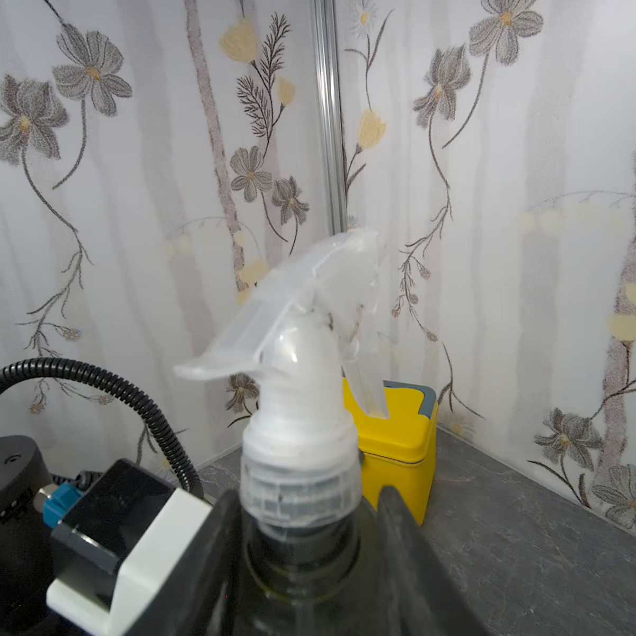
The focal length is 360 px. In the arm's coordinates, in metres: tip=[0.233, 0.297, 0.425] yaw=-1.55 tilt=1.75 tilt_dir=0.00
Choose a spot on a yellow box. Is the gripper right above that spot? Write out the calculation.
Yellow box: at (392, 452)
Where the gripper would land: (305, 514)
Offset right in the image ≈ 0.095 m
Offset up in the image ≈ 0.354 m
Image right, in the arm's axes = (cos(yaw), sin(yaw)) = (cos(-1.55), sin(-1.55)) = (0.021, -1.000)
Image up, in the arm's axes = (-sin(yaw), cos(yaw)) = (1.000, 0.021)
Move = offset right · image right + offset up · image up = 0.095 · (0.021, -1.000) + 0.354 · (1.000, 0.021) = (0.356, -0.088) m
Goal = tip + move = (0.233, 0.297) + (0.356, -0.088) = (0.589, 0.209) m
Length of the move = √(0.356² + (-0.088)²) = 0.367 m
Lined up (within 0.02 m)? 0.367 ≥ 0.02, so no
